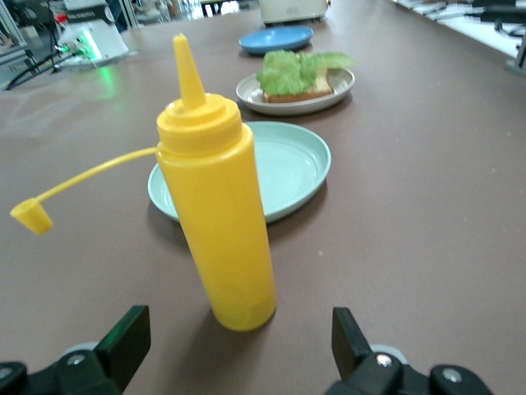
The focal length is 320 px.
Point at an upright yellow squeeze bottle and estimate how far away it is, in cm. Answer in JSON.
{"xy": [218, 215], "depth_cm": 14.9}
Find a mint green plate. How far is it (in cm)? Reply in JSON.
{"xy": [292, 164], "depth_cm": 36.3}
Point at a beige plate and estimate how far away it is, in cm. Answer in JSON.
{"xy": [345, 84], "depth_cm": 52.9}
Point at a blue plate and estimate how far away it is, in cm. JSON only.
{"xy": [275, 39], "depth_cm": 85.8}
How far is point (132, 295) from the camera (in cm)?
25.1
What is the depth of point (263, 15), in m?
1.097
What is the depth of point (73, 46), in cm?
95.8
